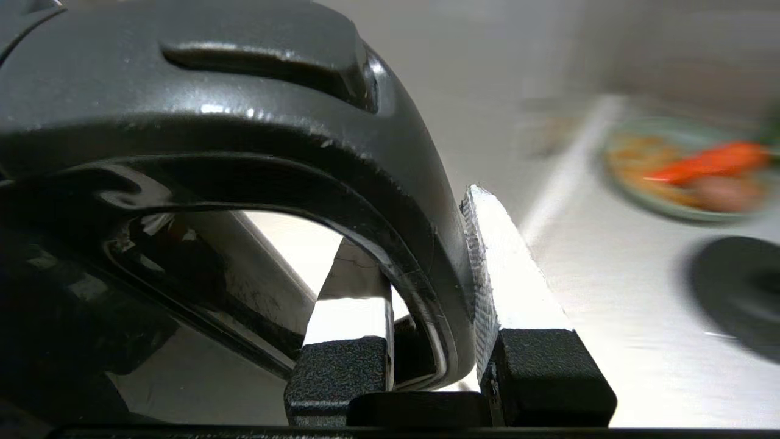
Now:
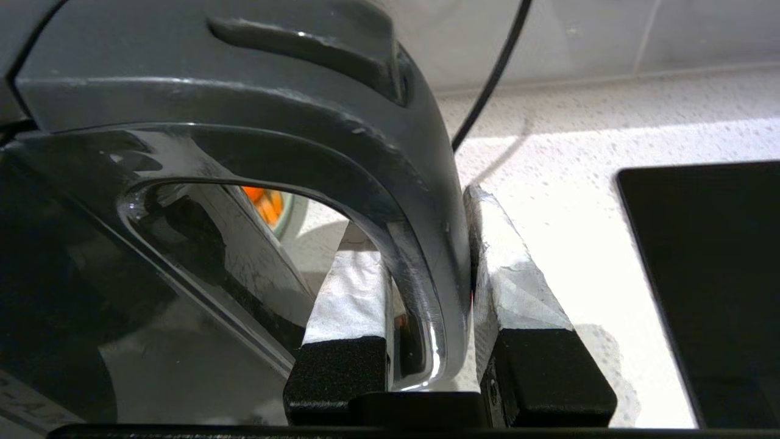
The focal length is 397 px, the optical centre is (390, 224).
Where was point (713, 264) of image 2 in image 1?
[705, 283]
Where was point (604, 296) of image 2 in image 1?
[632, 295]
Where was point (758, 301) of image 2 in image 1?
[732, 308]
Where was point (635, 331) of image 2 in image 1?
[652, 319]
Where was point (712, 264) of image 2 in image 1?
[704, 283]
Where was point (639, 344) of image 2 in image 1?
[655, 327]
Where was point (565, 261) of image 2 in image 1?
[605, 271]
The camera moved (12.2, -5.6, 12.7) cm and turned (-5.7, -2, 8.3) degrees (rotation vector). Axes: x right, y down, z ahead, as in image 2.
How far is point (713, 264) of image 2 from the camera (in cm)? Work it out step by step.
Match in image 1: (705, 283)
Lens distortion: small
With the camera's turn undone = (705, 283) rotated by (5.7, 2, -8.3) degrees = (729, 196)
Disparity in y = 196 - 264 = -68 px
Pixels from centre = 196 - 224 = -28 px
Depth = (focal length * move down - pixels from centre * move ahead) / disparity = (397 * (-5.6) - (-28) * 12.7) / (-68) = (-2223.2 - (-355.6)) / (-68) = -1867.6 / (-68) = 27.5 cm
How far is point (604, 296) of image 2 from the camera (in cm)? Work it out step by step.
Match in image 1: (632, 295)
Lens distortion: small
With the camera's turn undone = (632, 295) rotated by (5.7, 2, -8.3) degrees = (654, 219)
Disparity in y = 219 - 296 = -77 px
Pixels from centre = 219 - 224 = -5 px
Depth = (focal length * move down - pixels from centre * move ahead) / disparity = (397 * (-5.6) - (-5) * 12.7) / (-77) = (-2223.2 - (-63.5)) / (-77) = -2159.7 / (-77) = 28.0 cm
